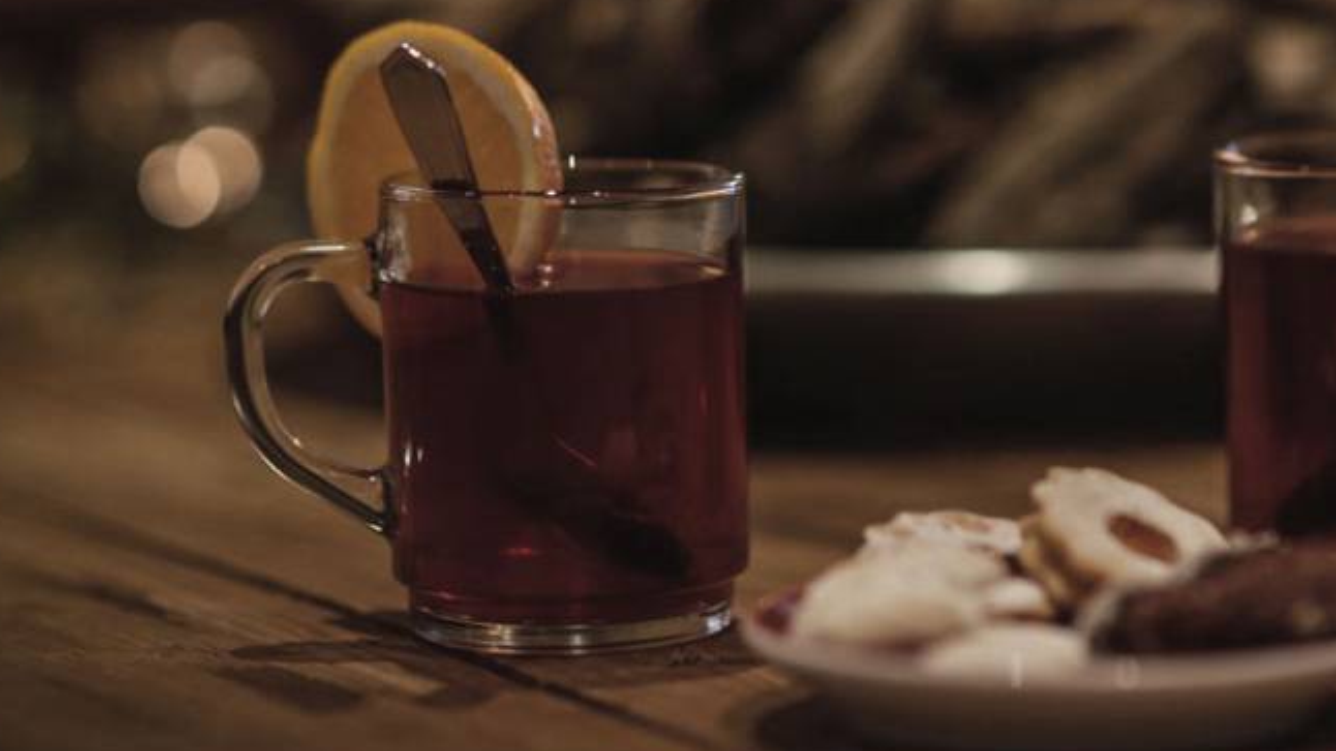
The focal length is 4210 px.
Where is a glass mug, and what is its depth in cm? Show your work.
Position in the image: (544, 408)
Endpoints: (416, 181), (644, 644)
Size in the image = sqrt((644 - 416)^2 + (644 - 181)^2) = 516 px
Real size: about 10.9 cm
Distance from the camera = focal length * real size / size in the image = 4210 * 10.9 / 516 = 88.9 cm
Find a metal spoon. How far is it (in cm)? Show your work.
Position in the image: (528, 412)
Endpoints: (391, 52), (631, 569)
Size in the image = sqrt((631 - 391)^2 + (569 - 52)^2) = 570 px
Real size: about 12.0 cm
Distance from the camera = focal length * real size / size in the image = 4210 * 12.0 / 570 = 88.6 cm
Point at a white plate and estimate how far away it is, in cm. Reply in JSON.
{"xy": [1082, 696], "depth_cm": 77.8}
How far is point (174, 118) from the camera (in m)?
1.528
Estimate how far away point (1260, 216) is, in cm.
93.2
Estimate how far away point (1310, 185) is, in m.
0.922
